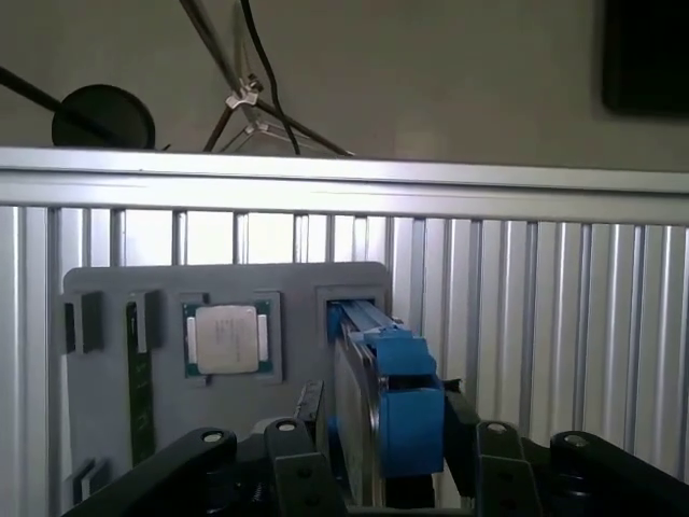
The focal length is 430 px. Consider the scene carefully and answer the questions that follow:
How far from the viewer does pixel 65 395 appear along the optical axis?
26.9 cm

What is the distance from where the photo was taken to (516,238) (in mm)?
308

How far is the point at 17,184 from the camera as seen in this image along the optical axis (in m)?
0.272

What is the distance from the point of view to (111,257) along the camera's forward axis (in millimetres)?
277

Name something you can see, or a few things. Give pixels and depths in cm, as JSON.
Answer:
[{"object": "upright disk", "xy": [397, 372], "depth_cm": 13.8}, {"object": "grey fixture", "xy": [292, 282], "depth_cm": 28.0}]

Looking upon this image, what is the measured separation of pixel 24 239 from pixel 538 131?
123.0cm

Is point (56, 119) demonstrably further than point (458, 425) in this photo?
Yes

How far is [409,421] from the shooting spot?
0.426 feet

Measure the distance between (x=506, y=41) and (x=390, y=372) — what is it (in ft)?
4.345

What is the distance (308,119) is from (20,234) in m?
0.932

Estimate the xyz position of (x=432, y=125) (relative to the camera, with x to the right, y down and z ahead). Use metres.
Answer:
(0.239, -0.377, 1.155)

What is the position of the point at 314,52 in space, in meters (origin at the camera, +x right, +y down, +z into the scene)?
(-0.078, -0.569, 1.137)

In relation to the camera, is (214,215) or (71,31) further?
(71,31)

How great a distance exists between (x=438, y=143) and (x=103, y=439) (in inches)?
42.19

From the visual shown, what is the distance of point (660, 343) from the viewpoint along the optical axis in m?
0.311

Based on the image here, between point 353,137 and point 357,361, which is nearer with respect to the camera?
point 357,361

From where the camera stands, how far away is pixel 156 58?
1.088m

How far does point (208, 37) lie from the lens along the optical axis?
506 millimetres
